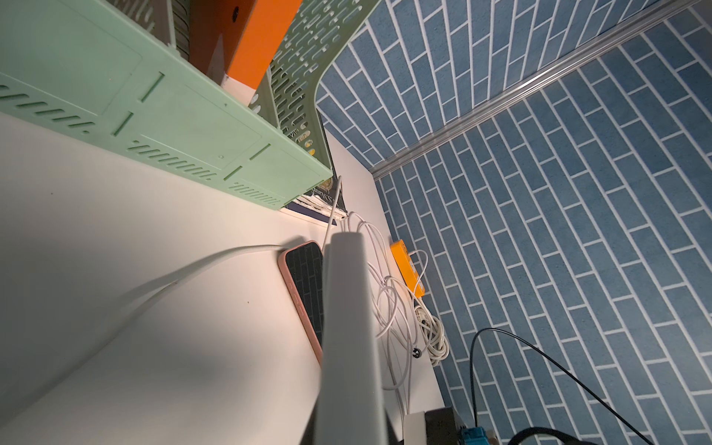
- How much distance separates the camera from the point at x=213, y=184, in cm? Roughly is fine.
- 23 centimeters
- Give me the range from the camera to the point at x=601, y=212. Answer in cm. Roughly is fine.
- 55 centimeters
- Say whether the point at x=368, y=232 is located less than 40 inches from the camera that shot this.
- Yes
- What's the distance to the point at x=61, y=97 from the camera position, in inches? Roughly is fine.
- 5 inches
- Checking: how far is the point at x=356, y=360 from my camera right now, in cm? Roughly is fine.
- 6 centimeters
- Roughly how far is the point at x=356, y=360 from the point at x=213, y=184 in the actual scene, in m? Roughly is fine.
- 0.22 meters
